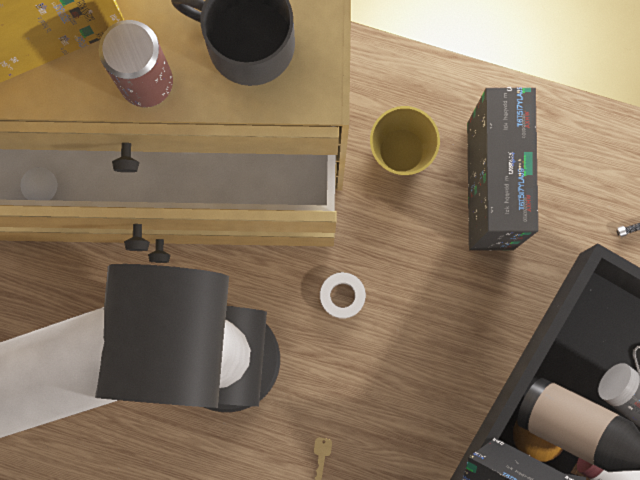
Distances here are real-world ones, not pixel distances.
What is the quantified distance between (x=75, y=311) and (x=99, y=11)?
0.59 metres

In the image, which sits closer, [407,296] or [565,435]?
[565,435]

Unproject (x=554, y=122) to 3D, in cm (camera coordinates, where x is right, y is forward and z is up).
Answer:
(29.9, 184.4, 15.0)

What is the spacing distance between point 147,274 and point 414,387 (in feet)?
2.40

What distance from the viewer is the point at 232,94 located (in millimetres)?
1404

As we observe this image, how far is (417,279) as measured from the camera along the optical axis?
71.74 inches

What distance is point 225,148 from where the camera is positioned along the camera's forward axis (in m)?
1.48

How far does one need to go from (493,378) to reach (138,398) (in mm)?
769

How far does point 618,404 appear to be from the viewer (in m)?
1.71

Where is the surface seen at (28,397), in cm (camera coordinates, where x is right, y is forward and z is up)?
(-23.9, 118.7, -12.9)

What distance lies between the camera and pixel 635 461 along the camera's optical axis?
1.63m

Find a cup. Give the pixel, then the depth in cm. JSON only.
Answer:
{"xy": [404, 140], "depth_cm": 183.8}

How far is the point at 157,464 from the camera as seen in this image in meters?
1.80

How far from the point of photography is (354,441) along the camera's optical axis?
1800 millimetres

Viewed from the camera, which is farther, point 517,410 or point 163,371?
point 517,410

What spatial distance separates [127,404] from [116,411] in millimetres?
16

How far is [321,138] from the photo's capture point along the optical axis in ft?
4.63

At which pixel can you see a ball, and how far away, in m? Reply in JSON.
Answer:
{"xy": [38, 184], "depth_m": 1.569}

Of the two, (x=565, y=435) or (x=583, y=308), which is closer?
(x=565, y=435)
